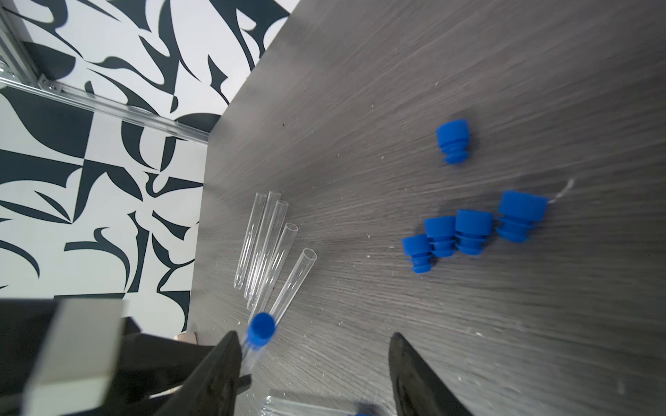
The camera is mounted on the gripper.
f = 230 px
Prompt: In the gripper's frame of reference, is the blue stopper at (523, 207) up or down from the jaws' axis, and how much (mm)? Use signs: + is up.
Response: 43

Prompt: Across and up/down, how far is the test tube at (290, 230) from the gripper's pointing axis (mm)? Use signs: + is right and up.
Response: [-39, -55]

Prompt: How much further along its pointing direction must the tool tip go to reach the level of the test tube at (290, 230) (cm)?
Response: 17.3

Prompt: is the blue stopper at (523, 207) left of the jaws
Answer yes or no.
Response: No

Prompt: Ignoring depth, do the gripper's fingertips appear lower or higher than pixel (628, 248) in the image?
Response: Lower

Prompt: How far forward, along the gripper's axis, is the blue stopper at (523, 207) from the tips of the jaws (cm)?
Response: 3.1

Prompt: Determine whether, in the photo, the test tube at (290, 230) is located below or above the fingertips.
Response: Above

